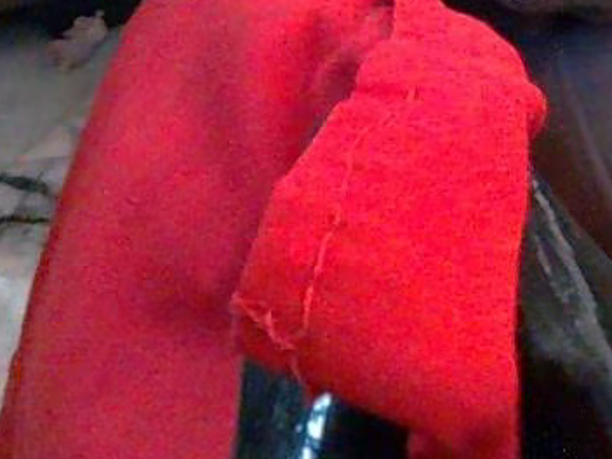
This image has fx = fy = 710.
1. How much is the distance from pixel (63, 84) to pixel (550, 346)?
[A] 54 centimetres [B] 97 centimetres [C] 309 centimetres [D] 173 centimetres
[B] 97 centimetres
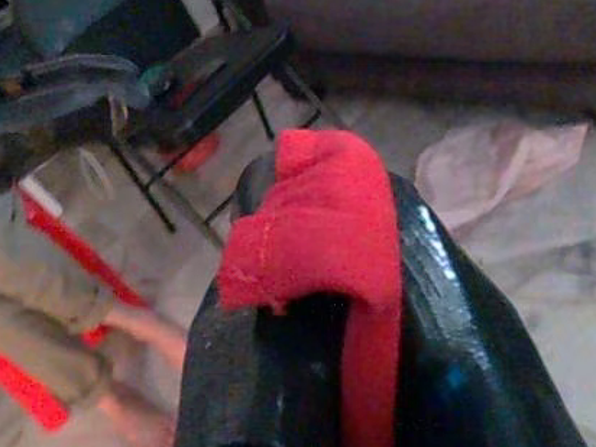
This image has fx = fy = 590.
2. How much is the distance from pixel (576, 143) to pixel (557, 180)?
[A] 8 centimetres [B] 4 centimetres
[A] 8 centimetres
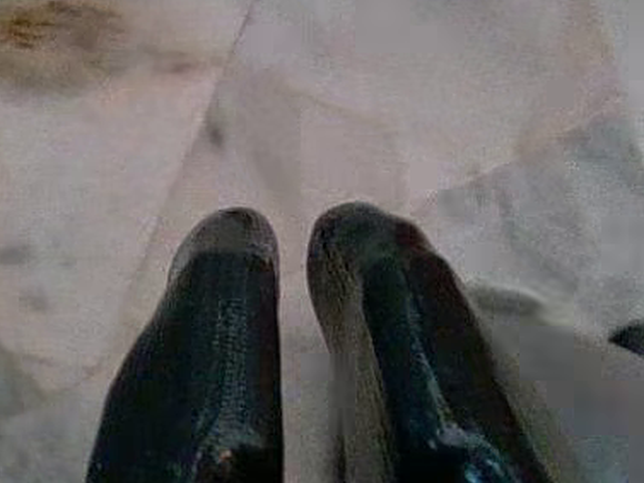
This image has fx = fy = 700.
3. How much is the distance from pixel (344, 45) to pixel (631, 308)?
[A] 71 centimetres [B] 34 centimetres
[B] 34 centimetres
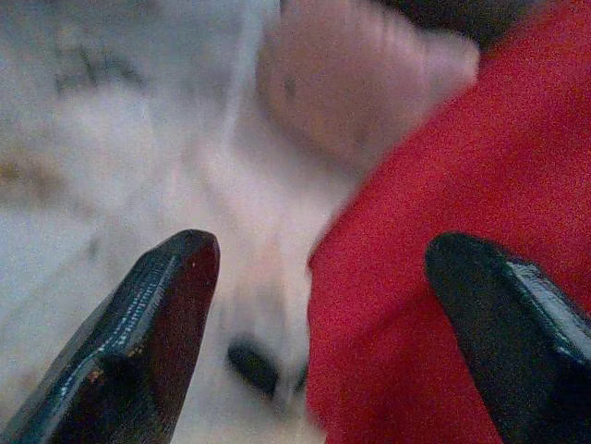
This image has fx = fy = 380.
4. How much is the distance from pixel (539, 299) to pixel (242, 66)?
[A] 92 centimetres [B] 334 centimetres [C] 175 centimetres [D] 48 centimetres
[A] 92 centimetres
